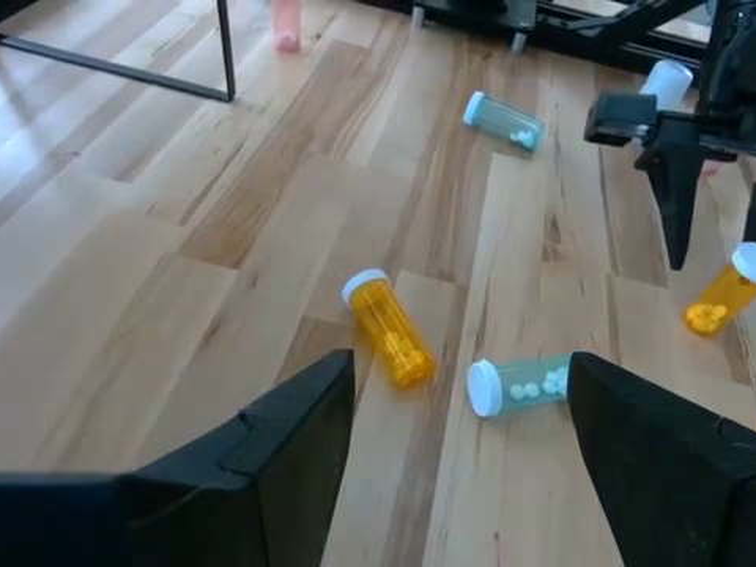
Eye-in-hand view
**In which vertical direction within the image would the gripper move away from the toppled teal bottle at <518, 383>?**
up

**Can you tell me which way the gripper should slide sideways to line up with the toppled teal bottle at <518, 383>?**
right

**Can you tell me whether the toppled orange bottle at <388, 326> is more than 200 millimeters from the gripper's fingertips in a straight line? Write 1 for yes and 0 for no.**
0

